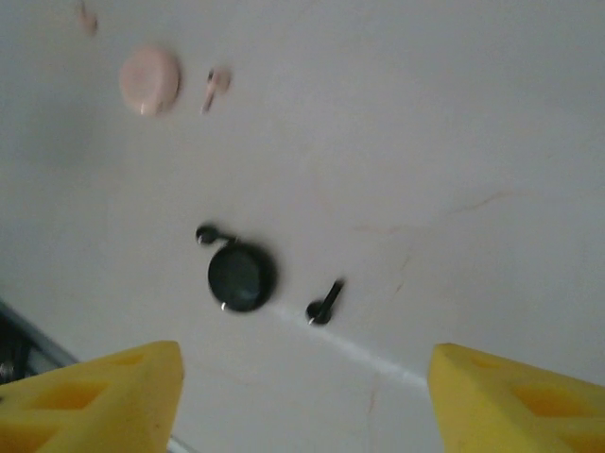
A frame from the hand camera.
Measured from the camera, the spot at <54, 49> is 0.339 metres away.
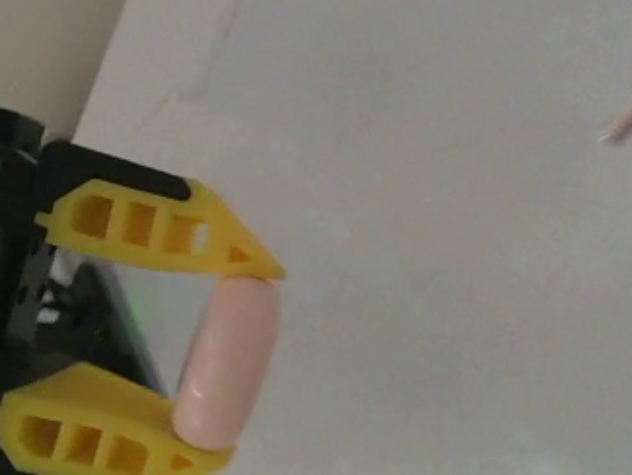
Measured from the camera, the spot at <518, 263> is 0.277 metres away.
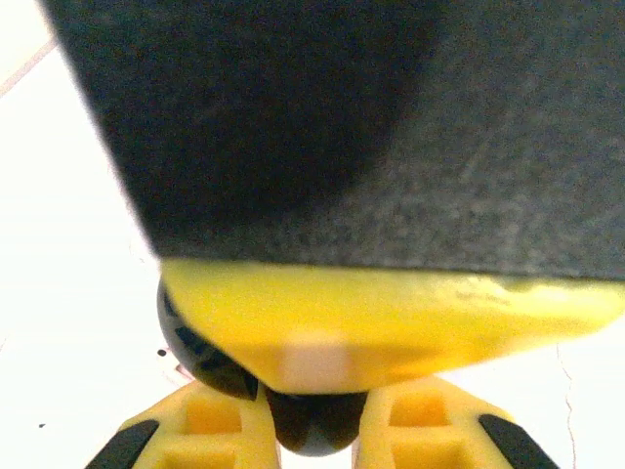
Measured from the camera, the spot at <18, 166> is 0.391 metres away.
